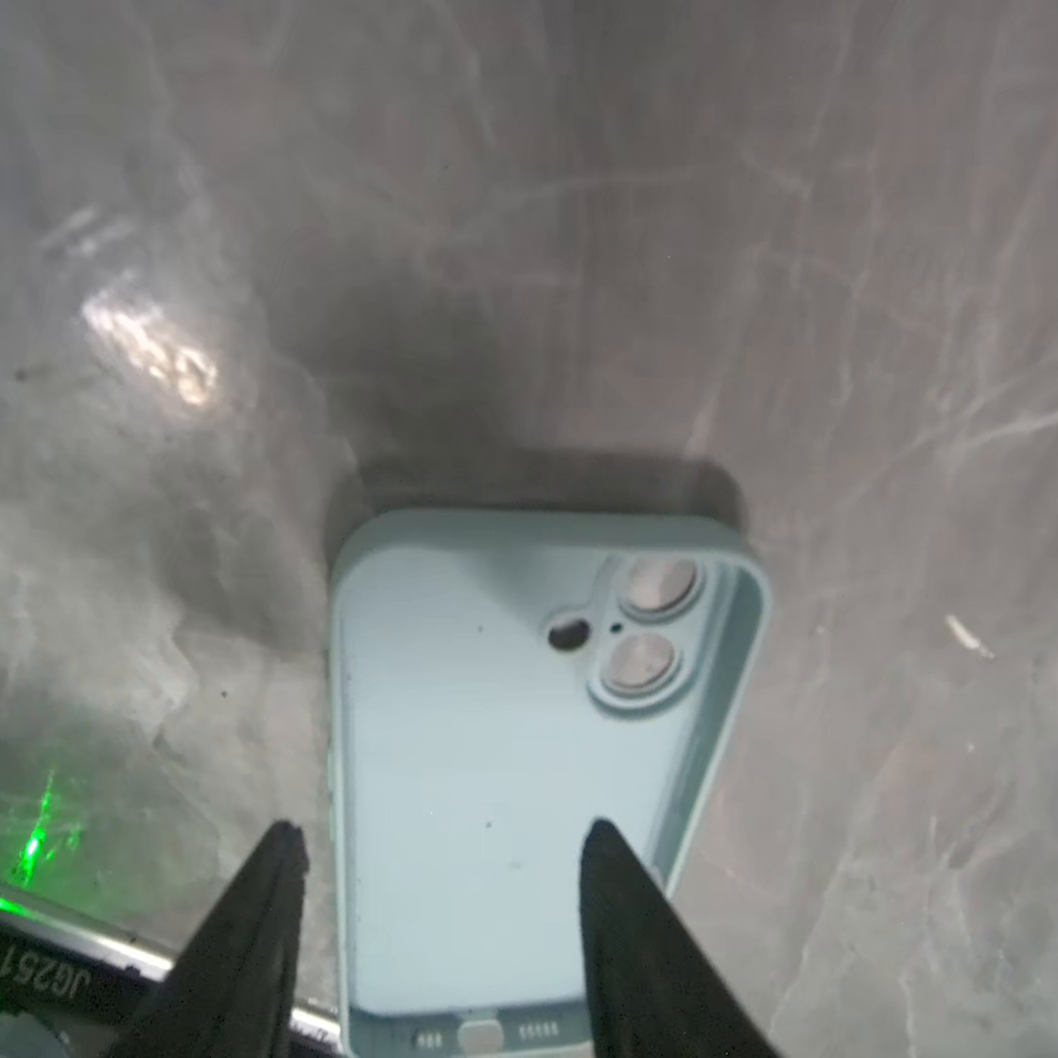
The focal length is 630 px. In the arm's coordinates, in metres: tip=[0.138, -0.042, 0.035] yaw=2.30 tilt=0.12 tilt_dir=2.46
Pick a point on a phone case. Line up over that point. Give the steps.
Phone case: pixel (523, 720)
Spot straight below the gripper: (424, 713)
Offset right in the picture ≈ 0.020 m
Offset up in the picture ≈ -0.005 m
Picture right, in the arm's axes = (cos(yaw), sin(yaw)) = (cos(2.30), sin(2.30)) = (-0.666, 0.746)
Picture up, in the arm's axes = (-sin(yaw), cos(yaw)) = (-0.746, -0.666)
Move = offset right × picture right + offset up × picture up = 0.020 × (-0.666, 0.746) + (-0.005) × (-0.746, -0.666) = (-0.010, 0.018) m
Target = tip + move = (0.138, -0.042) + (-0.010, 0.018) = (0.128, -0.024) m
Distance to move = √((-0.010)² + 0.018²) = 0.021 m
Lined up before moving (within 0.02 m)? 0.021 ≥ 0.02, so no
